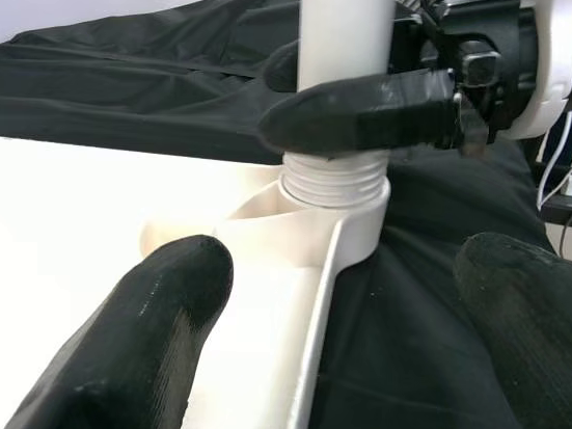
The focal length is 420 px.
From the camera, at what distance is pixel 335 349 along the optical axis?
0.594 feet

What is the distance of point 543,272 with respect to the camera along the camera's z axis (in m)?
0.071

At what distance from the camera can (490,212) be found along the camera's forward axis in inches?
10.49

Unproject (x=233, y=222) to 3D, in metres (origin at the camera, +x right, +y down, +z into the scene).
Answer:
(-0.025, 0.004, 0.201)

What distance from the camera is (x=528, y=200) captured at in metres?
0.284

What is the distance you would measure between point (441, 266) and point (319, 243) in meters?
0.073

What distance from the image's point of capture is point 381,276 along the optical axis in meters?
0.214

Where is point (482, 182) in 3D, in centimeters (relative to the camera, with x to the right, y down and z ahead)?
(13.8, -2.3, 29.0)

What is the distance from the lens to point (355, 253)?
212 millimetres

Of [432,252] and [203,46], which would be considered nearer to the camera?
[432,252]

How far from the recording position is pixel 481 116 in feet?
0.507

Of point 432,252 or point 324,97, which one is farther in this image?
point 432,252

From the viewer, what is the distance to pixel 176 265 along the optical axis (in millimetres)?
79

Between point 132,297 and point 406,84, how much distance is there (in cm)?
12.0

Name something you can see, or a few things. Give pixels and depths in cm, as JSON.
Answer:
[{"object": "corner socket", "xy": [329, 220], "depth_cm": 19.7}]

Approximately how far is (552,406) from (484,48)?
123 mm

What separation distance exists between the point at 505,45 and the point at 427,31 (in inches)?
1.24

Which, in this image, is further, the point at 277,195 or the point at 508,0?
the point at 277,195
